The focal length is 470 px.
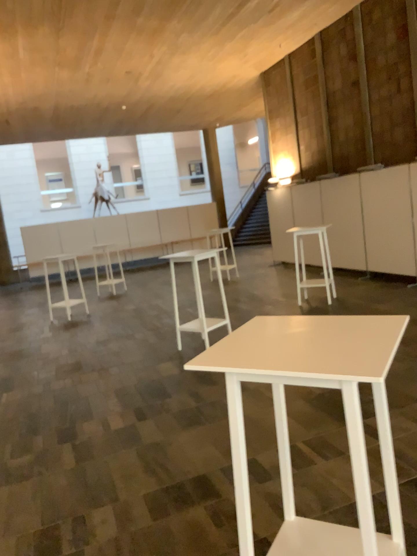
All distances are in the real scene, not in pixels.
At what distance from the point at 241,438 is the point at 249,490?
125cm

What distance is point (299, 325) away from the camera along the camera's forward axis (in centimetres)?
166

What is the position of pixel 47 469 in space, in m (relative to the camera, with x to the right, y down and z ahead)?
(-1.12, 1.38, 3.28)

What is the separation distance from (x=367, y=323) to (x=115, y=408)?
3068mm

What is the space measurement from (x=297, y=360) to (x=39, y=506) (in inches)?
89.4

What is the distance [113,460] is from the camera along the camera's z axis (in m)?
3.26

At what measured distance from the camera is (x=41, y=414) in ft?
13.9

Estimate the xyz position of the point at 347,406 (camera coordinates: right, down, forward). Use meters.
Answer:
(0.40, 0.38, 1.33)

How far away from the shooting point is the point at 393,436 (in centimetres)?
293

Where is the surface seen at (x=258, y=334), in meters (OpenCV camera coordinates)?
(0.18, 0.22, 1.66)

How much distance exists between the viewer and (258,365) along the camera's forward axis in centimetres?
137

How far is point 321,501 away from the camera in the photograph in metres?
2.51

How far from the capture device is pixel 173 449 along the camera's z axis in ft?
10.8

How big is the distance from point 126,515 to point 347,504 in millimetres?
1231

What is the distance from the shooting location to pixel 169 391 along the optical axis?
14.3 feet

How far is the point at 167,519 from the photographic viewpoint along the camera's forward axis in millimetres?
2570
